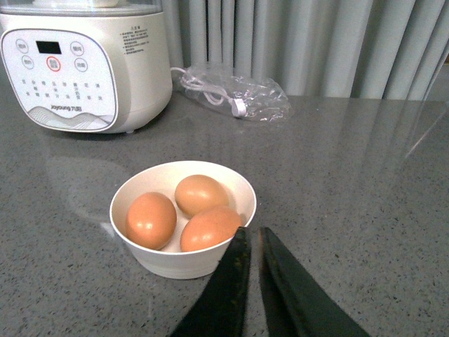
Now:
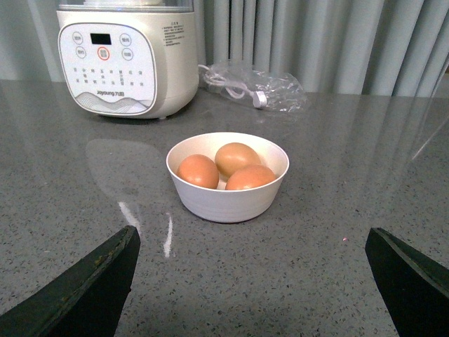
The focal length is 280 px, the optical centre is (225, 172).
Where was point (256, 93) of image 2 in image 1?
[234, 100]
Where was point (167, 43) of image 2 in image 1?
[127, 51]
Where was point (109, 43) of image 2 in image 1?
[59, 52]
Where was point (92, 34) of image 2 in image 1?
[38, 42]
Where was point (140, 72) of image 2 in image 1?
[97, 85]
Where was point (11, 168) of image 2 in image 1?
out of view
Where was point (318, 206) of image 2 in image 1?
[292, 251]
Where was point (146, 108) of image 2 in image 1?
[108, 124]
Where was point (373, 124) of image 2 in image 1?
[361, 136]
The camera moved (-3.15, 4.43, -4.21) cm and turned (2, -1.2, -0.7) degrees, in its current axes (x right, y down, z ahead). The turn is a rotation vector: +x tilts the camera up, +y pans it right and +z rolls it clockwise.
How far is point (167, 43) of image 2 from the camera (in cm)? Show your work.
In image 1: (127, 51)
Lens distortion: small
Corrected for the turn = (127, 51) rotated by (-2, 1.2, 0.7) degrees = (136, 62)
Disparity in x = 136 - 167 = -31 px
Pixels from centre = 136 - 225 = -89 px
Depth = (focal length × move right - pixels from centre × move ahead) / disparity = (280 × (-3.15) - (-89) × (-4.21)) / (-31) = (-882 - 374.69) / (-31) = -1256.69 / (-31) = 40.5 cm
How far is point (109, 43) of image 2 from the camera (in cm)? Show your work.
In image 1: (59, 52)
Lens distortion: small
Corrected for the turn = (59, 52) rotated by (-2, 1.2, 0.7) degrees = (70, 63)
Disparity in x = 70 - 109 = -39 px
Pixels from centre = 70 - 225 = -155 px
Depth = (focal length × move right - pixels from centre × move ahead) / disparity = (280 × (-3.15) - (-155) × (-4.21)) / (-39) = (-882 - 652.55) / (-39) = -1534.55 / (-39) = 39.3 cm
